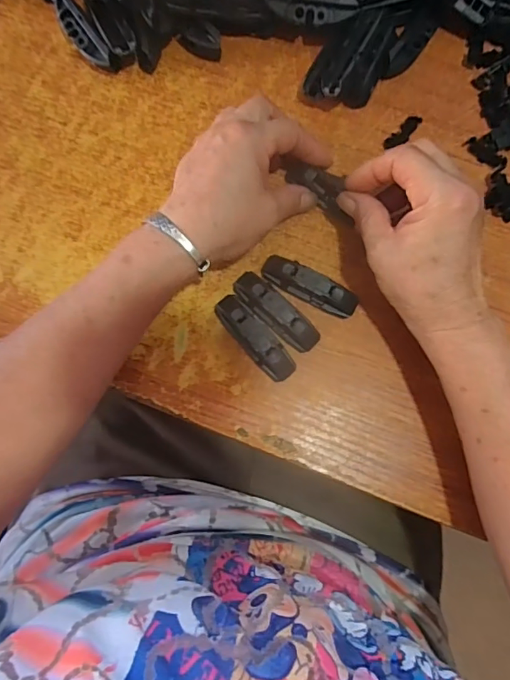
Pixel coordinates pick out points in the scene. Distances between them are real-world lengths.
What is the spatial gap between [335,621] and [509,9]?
45.4cm

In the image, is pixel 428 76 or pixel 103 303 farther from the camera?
pixel 428 76

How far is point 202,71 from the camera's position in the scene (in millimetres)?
387

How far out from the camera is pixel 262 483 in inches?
17.67

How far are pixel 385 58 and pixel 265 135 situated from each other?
0.139 metres

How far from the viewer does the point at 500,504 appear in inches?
11.09

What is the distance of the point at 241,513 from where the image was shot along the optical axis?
40.4 centimetres

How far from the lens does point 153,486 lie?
0.426 m

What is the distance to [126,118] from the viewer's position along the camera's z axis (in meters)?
0.380

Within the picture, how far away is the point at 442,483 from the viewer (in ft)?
1.126

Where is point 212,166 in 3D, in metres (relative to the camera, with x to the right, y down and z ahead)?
(-0.027, -0.109, 0.301)

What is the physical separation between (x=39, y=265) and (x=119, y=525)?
21.9cm

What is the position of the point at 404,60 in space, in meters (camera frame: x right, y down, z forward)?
(0.117, -0.219, 0.374)

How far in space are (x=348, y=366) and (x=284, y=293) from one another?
0.235 ft

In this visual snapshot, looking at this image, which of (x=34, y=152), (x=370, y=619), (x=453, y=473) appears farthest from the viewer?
(x=34, y=152)

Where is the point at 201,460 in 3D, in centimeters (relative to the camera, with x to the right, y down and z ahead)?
(-4.9, 11.1, 44.3)

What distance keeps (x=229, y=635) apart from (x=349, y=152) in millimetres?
337

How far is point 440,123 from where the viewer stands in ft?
1.260

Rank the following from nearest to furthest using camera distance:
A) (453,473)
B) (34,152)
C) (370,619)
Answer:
1. (370,619)
2. (453,473)
3. (34,152)

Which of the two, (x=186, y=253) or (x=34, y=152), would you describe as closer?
(x=186, y=253)

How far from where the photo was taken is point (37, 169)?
0.372 meters

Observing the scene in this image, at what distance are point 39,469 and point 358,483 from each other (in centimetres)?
21.1
